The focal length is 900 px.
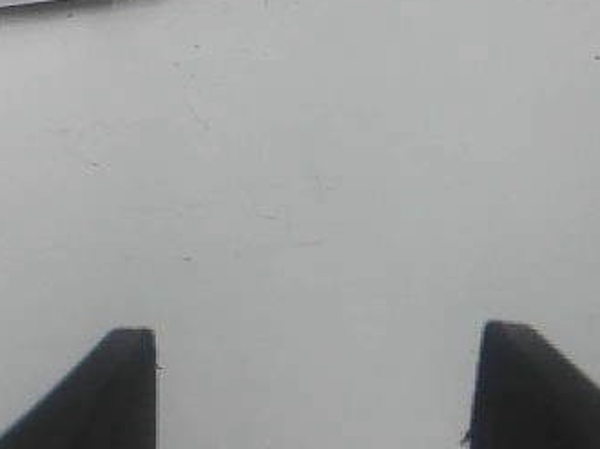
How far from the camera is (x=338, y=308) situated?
0.402m

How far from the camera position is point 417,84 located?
473 mm

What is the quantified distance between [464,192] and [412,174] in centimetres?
2.7

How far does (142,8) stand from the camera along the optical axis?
537 mm

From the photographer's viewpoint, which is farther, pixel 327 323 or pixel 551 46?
pixel 551 46

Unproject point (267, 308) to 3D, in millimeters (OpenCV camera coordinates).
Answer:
(-14, 37, 406)

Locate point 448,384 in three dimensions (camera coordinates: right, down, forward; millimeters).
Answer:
(61, 65, 375)

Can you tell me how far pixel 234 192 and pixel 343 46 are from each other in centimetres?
11.2

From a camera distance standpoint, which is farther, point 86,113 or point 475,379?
point 86,113

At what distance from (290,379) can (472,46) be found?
21.2cm

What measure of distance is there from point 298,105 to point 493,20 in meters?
0.121

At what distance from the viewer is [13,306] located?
425 millimetres

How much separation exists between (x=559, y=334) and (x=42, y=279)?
0.770 ft

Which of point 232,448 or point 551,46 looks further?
point 551,46

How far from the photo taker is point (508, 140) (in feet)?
1.453

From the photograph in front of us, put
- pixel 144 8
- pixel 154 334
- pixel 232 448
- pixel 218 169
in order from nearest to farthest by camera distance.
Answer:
pixel 232 448, pixel 154 334, pixel 218 169, pixel 144 8

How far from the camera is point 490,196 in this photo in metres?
0.425

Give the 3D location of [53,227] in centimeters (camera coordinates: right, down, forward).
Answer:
(-12.1, 0.1, 44.9)

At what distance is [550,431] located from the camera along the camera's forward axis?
3.66 inches

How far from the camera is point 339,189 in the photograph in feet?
1.439

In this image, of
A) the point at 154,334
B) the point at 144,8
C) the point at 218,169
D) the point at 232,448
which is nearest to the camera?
the point at 232,448

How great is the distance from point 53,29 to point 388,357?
0.293 meters

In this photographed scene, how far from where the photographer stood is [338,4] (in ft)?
1.696
